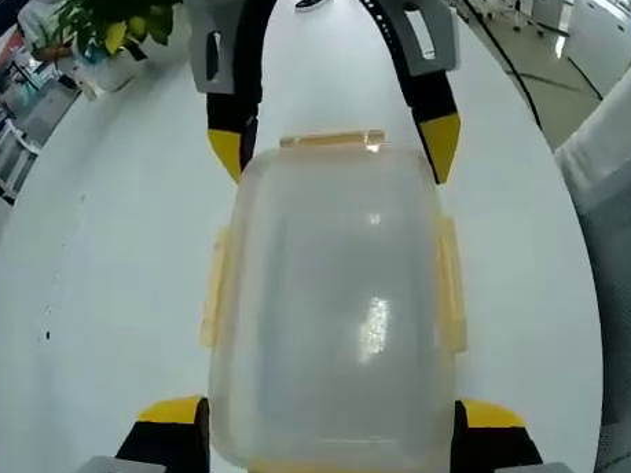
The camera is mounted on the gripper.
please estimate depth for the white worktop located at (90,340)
About 9.0 inches.
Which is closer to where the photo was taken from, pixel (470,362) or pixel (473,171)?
Pixel (470,362).
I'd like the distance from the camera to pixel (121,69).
About 20.0 inches.
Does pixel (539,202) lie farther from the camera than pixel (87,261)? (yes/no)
No.
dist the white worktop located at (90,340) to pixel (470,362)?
About 14.0 inches.
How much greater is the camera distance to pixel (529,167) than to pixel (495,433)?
About 5.8 inches.
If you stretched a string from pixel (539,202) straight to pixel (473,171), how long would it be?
About 2.6 inches.
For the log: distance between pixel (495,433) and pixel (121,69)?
About 33.4 inches.
